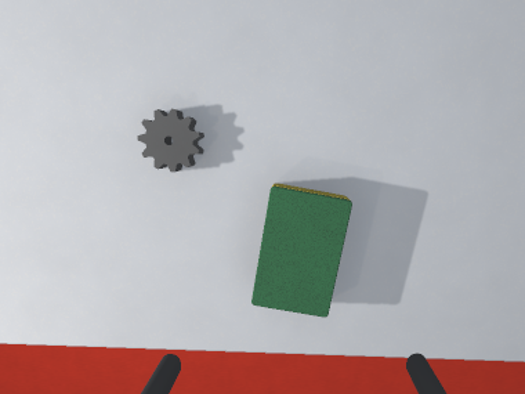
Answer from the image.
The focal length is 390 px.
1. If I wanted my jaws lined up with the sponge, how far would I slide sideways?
Something like 6 mm to the right.
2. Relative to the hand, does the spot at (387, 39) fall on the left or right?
Going by the photo, right.
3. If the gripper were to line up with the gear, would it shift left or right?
From what I can see, left.
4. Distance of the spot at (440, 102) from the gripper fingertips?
That's about 286 mm.
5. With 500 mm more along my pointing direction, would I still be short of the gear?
No
